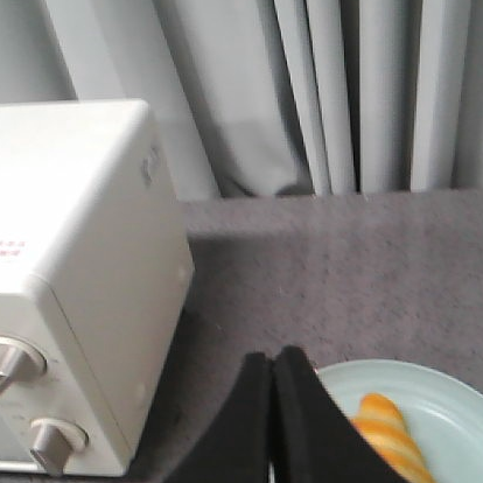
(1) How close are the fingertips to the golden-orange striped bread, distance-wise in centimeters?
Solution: 30.4 cm
